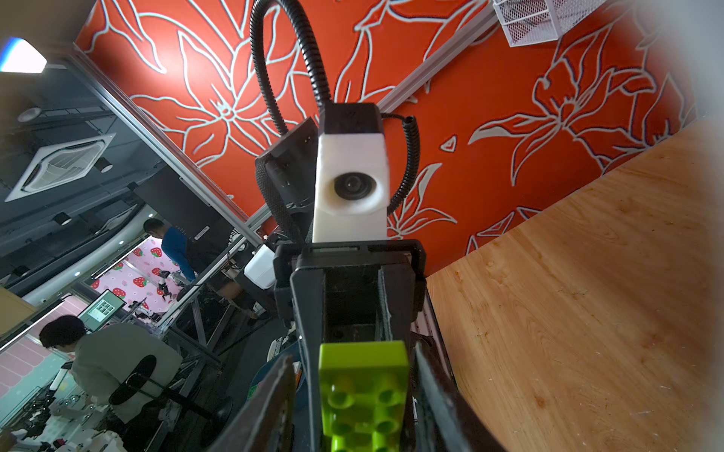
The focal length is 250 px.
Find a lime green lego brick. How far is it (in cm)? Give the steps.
Pixel: (363, 369)
Endpoints: (321, 396), (406, 396)
Span in pixels = 406 - 321 = 85 px
Physical span: about 2.8 cm
Distance = focal length * physical span / span in pixels = 250 * 2.8 / 85 = 8.2 cm
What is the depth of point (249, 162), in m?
0.632
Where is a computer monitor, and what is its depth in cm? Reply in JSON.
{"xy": [106, 305], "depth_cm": 252.5}
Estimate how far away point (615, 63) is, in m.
0.545
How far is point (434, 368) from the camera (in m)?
0.081
